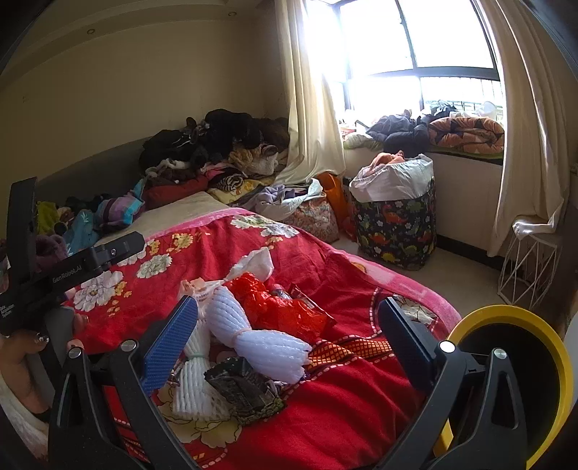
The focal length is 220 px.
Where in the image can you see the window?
(415, 47)

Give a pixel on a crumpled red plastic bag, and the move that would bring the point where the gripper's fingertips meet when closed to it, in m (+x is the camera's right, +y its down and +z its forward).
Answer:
(285, 311), offset (-0.003, 0.046, 0.110)

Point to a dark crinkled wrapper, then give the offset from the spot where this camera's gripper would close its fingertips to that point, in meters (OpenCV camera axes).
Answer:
[246, 391], offset (-0.038, 0.100, 0.032)

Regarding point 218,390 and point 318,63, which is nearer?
point 218,390

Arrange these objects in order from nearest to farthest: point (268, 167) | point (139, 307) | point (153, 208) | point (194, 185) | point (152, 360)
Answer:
point (152, 360) → point (139, 307) → point (153, 208) → point (194, 185) → point (268, 167)

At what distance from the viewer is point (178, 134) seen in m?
1.654

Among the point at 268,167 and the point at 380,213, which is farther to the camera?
the point at 268,167

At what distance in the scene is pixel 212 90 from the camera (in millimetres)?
2011

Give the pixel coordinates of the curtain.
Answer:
(527, 127)

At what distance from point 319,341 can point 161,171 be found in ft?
5.431

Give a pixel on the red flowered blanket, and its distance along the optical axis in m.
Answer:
(202,260), 0.454 m

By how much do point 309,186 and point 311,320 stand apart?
54.56 inches

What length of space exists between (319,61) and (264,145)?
0.888m

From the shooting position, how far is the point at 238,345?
0.629 ft

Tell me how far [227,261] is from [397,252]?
0.997 metres

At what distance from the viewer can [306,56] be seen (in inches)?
53.09

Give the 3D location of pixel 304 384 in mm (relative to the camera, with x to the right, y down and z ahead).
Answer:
(18, 158, 200)

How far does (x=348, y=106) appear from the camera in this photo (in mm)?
2173

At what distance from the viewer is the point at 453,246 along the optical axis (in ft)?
3.828

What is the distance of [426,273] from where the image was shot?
1.085 meters

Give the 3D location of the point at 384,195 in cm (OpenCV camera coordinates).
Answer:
(48.7, -21.3, 102.7)

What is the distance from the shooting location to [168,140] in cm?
154.9
